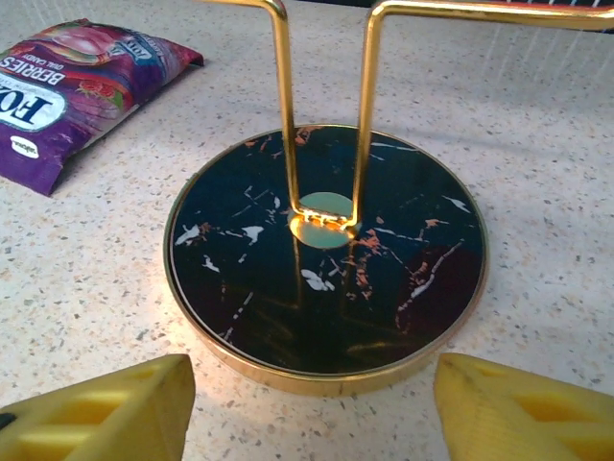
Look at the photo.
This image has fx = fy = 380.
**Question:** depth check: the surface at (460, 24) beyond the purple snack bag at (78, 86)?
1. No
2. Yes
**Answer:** 2

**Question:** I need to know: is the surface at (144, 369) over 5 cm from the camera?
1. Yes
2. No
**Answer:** 1

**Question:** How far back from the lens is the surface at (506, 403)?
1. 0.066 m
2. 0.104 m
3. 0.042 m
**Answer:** 1

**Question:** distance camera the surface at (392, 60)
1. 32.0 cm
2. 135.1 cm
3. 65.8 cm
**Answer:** 1

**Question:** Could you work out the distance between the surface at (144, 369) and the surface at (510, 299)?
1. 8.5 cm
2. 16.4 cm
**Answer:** 2

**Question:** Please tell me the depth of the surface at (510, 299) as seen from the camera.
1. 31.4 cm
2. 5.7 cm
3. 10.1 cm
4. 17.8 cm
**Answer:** 4

